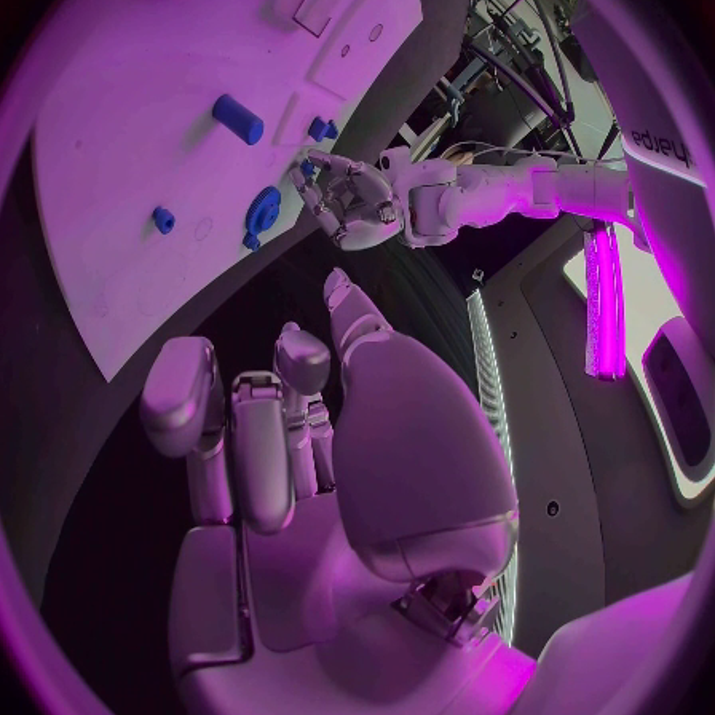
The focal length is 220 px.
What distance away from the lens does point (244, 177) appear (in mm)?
182

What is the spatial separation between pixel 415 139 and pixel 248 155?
5.517ft

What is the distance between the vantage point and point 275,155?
0.654 feet

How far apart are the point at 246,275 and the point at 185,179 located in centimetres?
26.1

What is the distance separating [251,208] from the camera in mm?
227

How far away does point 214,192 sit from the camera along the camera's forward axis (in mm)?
154

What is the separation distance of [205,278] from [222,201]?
0.302 feet

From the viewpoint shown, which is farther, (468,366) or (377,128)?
(468,366)

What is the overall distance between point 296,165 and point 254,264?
176mm

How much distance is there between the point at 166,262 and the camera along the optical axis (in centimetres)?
14.7

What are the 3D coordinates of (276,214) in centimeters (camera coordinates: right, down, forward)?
(-11.3, -16.3, 26.6)

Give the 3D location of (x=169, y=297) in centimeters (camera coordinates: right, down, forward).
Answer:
(-20.7, -5.5, 17.9)

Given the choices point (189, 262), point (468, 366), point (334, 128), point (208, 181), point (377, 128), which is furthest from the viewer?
point (468, 366)

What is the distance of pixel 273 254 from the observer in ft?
1.428

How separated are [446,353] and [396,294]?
0.671 m

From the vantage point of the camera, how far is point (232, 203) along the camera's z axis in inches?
7.53

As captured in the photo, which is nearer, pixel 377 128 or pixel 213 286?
pixel 213 286

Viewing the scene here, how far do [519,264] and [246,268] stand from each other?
3671mm

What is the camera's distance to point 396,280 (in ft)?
5.006

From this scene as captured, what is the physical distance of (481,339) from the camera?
252.0cm

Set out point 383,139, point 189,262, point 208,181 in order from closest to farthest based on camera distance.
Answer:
point 208,181
point 189,262
point 383,139

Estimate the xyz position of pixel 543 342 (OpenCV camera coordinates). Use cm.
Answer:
(192.2, -13.7, 173.2)

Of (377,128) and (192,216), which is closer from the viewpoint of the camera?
(192,216)
